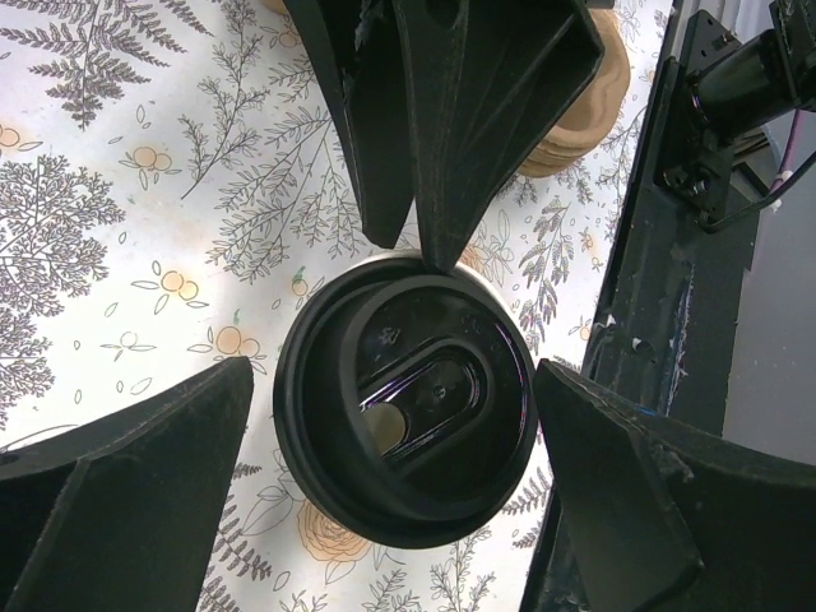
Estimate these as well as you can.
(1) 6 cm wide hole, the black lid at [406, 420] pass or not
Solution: No.
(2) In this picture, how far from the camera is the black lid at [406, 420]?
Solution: Roughly 14.3 cm.
